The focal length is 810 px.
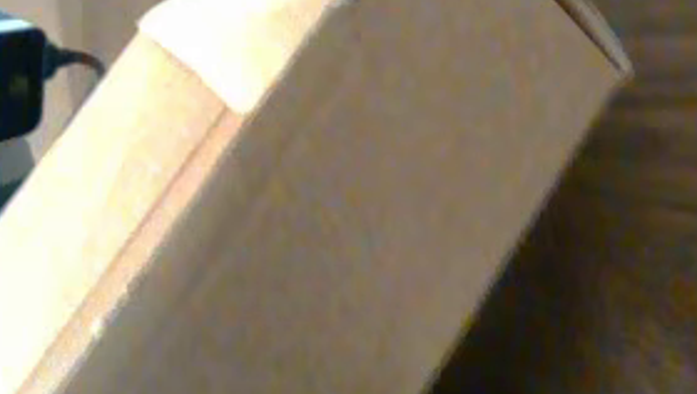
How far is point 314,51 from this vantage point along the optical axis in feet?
0.284

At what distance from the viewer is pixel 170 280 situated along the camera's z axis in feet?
0.279

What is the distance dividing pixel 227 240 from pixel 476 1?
0.038 metres

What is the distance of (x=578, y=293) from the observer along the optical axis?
13.5 cm

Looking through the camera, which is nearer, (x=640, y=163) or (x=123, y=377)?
(x=123, y=377)

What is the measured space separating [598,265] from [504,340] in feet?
0.116

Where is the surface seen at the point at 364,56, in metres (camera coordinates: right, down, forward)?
(0.002, -0.015, 0.088)

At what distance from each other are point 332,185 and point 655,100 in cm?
5.3

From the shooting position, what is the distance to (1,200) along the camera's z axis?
0.306 meters

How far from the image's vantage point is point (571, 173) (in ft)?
0.437

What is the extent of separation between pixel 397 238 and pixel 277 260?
0.046 ft

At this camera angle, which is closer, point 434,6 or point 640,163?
point 434,6

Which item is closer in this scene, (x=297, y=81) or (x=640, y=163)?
(x=297, y=81)

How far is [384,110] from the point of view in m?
0.089

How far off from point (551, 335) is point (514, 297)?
0.012 meters

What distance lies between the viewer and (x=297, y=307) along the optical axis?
9.0 centimetres

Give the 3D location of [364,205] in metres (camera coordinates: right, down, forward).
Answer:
(0.002, 0.001, 0.091)

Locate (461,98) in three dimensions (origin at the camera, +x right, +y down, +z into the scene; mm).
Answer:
(13, -11, 92)

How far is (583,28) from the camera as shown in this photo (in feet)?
0.307

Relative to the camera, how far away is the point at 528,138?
9.5cm
